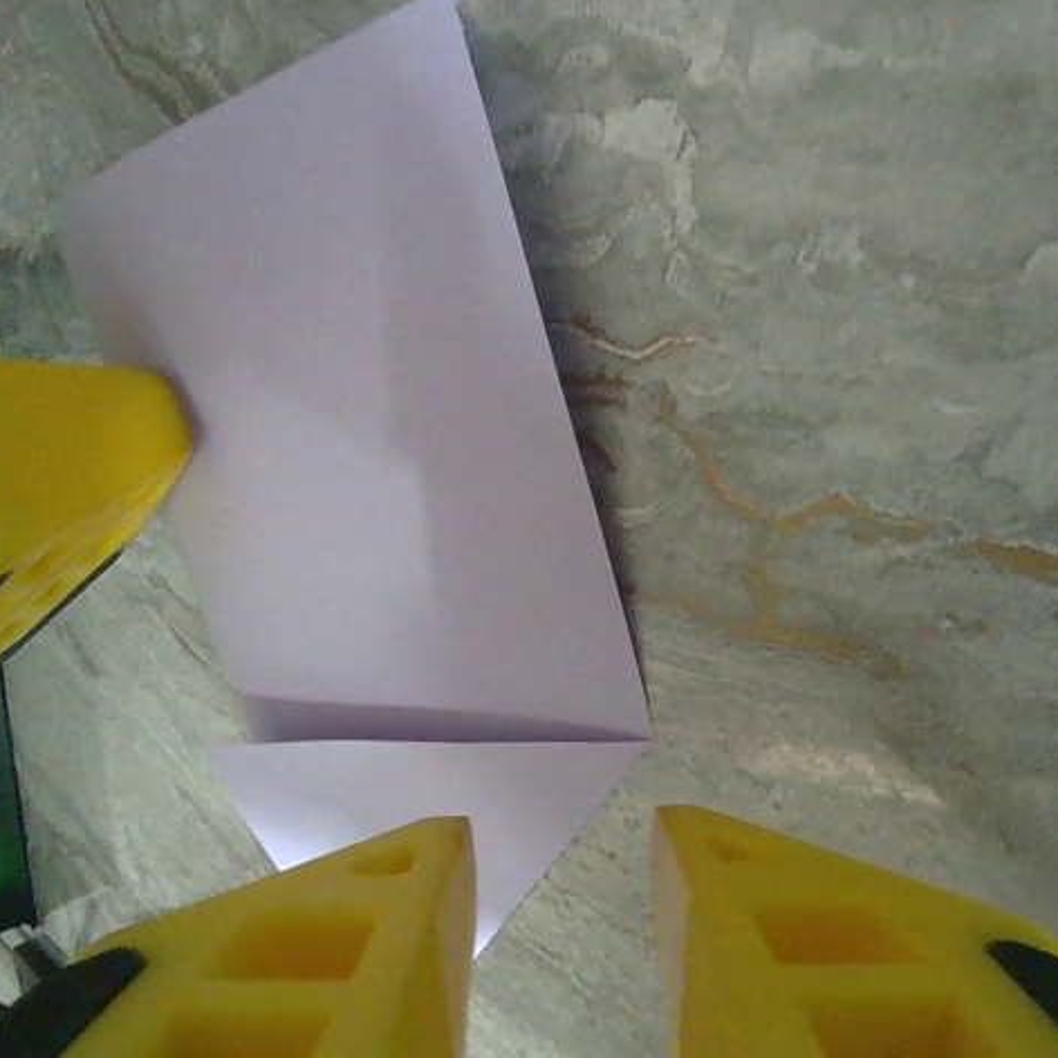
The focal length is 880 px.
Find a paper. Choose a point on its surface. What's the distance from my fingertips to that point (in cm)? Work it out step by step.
Where the fingertips would meet: pixel (564, 852), depth ≈ 9.3 cm
Paper: pixel (337, 433), depth ≈ 13.9 cm
Forward = object depth - fingertip depth = 13.9 - 9.3 = 4.6 cm
Right of the fingertips ≈ -3.5 cm
Down from the fingertips ≈ -4.9 cm
Straight-line distance = √(forward² + right² + down²) = √(4.6² + (-3.5)² + (-4.9)²) = 7.6 cm
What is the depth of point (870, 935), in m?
0.07
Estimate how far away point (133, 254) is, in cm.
14.9
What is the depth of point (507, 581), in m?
0.13
